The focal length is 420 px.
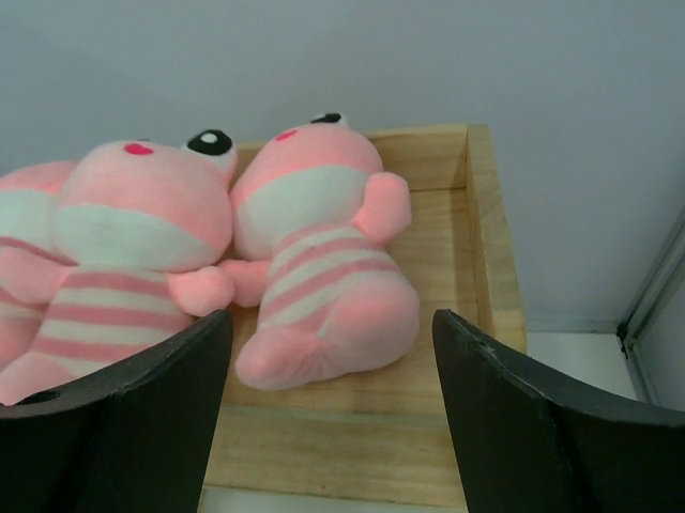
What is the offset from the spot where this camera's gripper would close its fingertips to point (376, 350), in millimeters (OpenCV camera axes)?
(20, 25, 59)

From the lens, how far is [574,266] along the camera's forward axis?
2.075 feet

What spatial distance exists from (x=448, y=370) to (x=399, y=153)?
0.224 metres

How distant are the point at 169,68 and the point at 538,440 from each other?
0.530m

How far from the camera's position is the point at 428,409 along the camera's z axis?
0.747 feet

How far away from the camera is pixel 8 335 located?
234 mm

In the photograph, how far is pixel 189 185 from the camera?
237mm

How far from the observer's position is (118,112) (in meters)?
0.533

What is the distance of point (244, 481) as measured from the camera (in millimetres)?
424

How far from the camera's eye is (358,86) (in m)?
0.466

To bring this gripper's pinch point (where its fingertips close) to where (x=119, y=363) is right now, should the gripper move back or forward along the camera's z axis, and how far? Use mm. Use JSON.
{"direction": "back", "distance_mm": 55}

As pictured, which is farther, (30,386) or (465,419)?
(30,386)

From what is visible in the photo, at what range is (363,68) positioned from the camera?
17.74 inches

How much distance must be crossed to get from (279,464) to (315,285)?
0.294m

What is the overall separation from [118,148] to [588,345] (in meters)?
0.726

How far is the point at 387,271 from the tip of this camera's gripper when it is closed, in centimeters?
7.3

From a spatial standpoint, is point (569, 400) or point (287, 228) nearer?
point (569, 400)

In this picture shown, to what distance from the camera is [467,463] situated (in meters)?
0.111

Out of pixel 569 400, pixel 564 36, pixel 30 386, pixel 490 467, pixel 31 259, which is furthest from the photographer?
pixel 564 36

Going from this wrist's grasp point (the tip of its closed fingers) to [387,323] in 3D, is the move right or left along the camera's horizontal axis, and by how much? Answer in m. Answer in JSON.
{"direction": "right", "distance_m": 0.025}

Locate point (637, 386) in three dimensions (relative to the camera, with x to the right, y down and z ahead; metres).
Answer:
(0.454, 0.195, 0.638)

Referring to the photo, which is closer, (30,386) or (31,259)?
(30,386)

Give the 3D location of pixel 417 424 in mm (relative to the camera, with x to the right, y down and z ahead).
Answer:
(42, 91, 231)

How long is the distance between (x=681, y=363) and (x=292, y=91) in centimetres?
62.7

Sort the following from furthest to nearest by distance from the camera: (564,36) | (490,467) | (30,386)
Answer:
(564,36)
(30,386)
(490,467)

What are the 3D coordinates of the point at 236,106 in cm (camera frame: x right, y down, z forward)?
(-12.8, -18.6, 50.4)

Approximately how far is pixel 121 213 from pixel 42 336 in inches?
3.08
